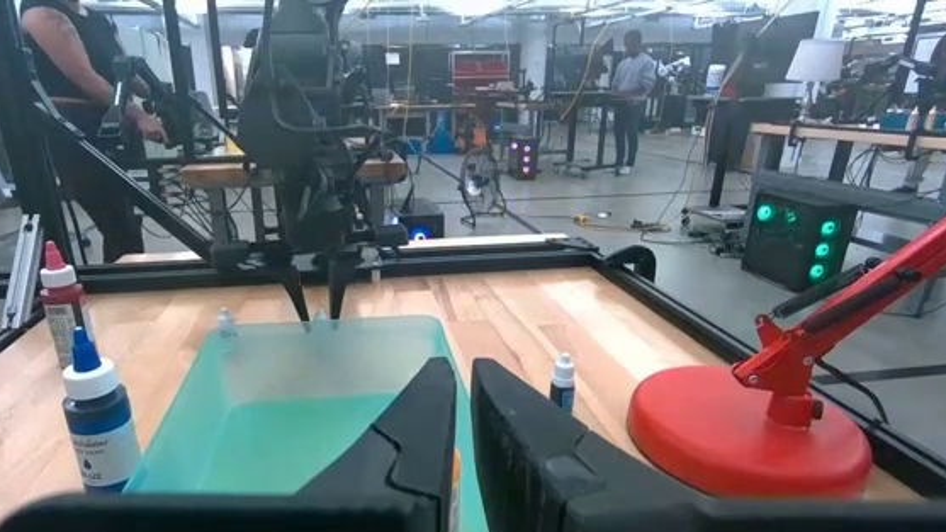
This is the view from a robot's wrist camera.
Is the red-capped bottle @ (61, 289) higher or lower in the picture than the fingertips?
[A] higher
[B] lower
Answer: A
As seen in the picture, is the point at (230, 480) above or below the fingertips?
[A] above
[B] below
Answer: B
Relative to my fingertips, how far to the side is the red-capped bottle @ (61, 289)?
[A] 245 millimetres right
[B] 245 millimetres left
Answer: B
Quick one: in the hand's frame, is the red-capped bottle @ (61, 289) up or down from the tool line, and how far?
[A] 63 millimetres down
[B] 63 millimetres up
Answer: A
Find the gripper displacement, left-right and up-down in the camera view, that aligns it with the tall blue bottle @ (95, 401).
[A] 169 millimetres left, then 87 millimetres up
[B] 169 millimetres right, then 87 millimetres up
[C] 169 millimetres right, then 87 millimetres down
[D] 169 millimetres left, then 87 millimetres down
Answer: D
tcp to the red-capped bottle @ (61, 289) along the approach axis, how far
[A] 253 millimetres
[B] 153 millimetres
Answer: A
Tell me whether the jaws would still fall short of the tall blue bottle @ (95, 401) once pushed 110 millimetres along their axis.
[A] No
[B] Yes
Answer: B
